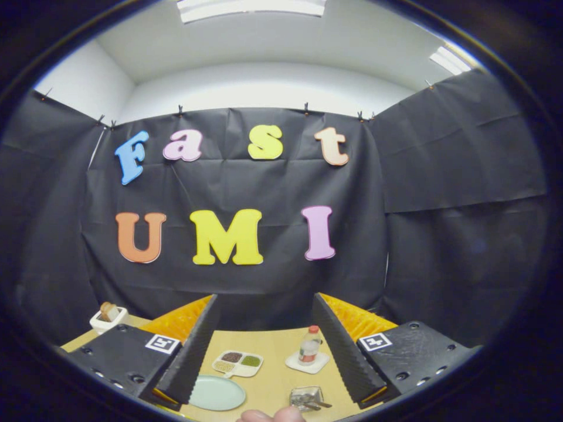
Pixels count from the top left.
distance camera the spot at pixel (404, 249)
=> 82.4 centimeters
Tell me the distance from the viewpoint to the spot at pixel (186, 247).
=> 77.1 centimeters
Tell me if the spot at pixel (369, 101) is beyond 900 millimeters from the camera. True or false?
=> true
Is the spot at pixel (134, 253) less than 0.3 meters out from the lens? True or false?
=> false
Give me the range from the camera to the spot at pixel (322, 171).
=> 96.6 centimeters
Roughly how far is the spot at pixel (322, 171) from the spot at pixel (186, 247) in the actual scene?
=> 80.2 centimeters
